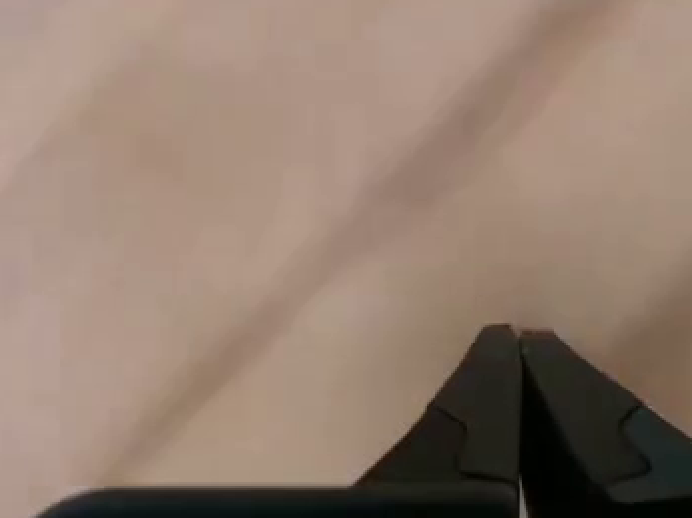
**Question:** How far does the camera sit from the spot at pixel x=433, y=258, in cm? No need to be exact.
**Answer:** Roughly 11 centimetres.

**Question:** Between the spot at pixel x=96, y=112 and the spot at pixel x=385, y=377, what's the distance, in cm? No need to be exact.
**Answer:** Roughly 7 centimetres.

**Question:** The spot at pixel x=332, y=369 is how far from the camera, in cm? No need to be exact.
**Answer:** Roughly 11 centimetres.

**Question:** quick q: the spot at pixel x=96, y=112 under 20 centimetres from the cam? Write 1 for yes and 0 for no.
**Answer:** 1

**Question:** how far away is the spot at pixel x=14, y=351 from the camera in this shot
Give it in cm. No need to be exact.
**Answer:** Roughly 12 centimetres.

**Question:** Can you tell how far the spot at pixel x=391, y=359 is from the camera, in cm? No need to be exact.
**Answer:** Roughly 11 centimetres.

